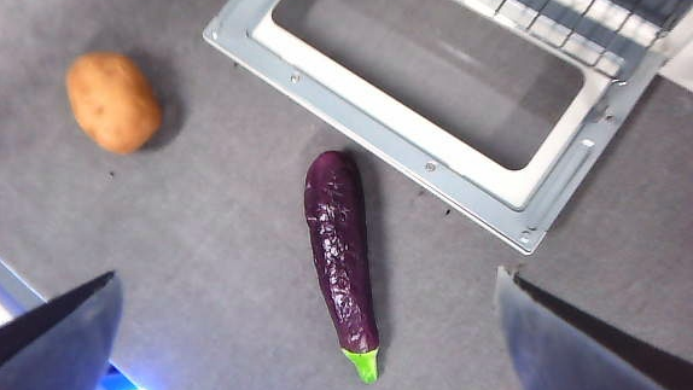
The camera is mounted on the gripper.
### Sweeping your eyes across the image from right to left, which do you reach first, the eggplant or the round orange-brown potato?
The eggplant.

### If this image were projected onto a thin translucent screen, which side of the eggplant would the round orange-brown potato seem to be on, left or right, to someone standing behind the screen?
Right.

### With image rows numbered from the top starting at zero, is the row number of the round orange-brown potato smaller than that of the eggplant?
Yes.

